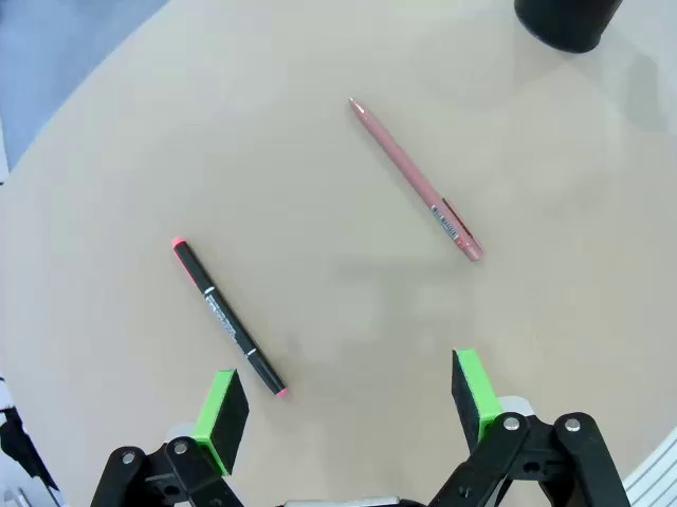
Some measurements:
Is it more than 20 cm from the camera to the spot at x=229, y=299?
Yes.

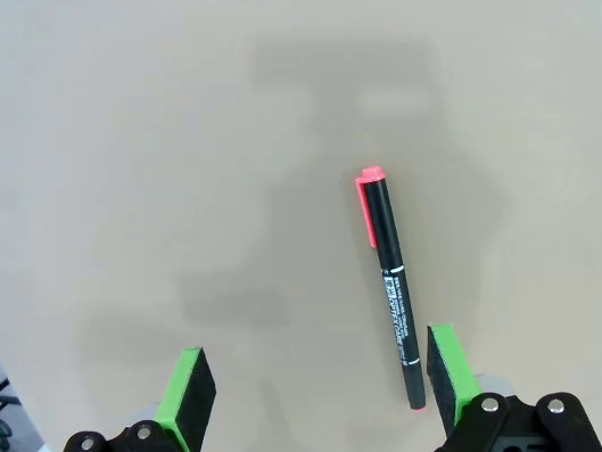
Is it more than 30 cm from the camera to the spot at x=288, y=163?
No.

